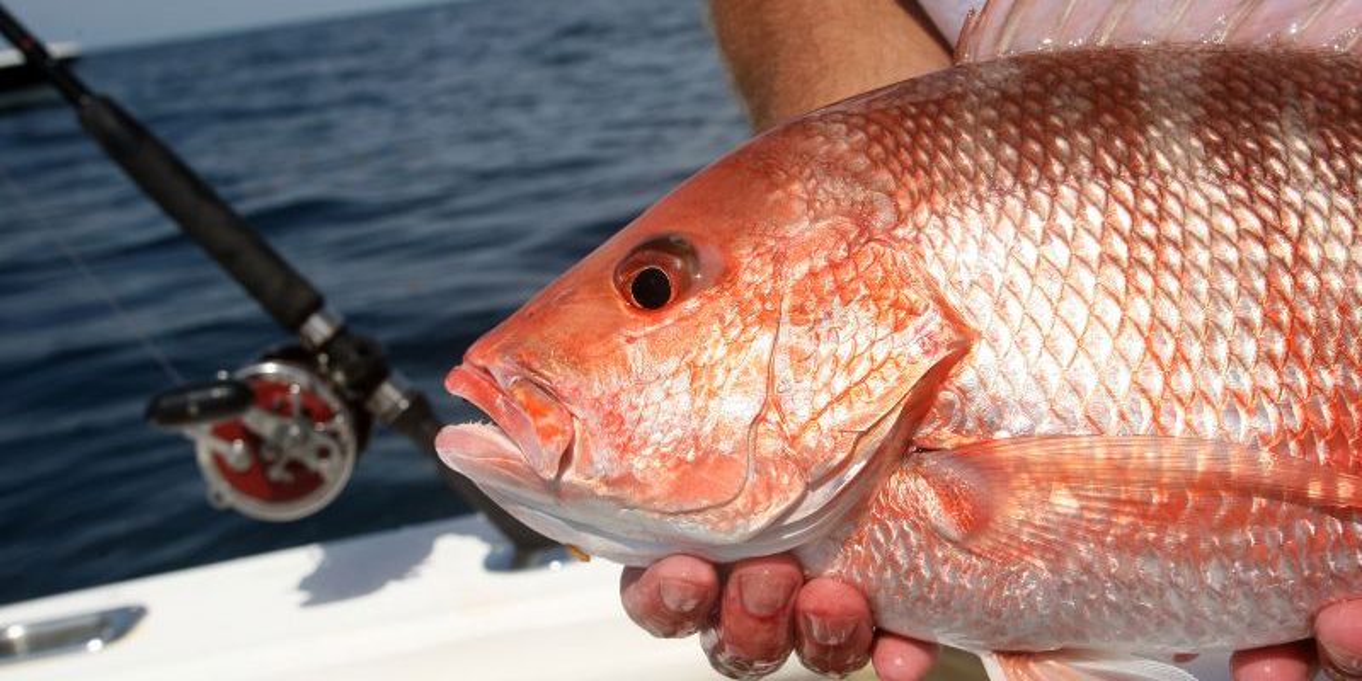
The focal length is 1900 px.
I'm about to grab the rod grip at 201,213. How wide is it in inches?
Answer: 1.2 in
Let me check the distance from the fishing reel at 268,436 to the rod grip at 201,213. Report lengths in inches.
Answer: 6.0 in
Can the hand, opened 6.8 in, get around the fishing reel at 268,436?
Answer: yes
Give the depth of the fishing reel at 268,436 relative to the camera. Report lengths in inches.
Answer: 44.2 in
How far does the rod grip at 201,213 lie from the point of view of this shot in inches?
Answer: 46.1 in
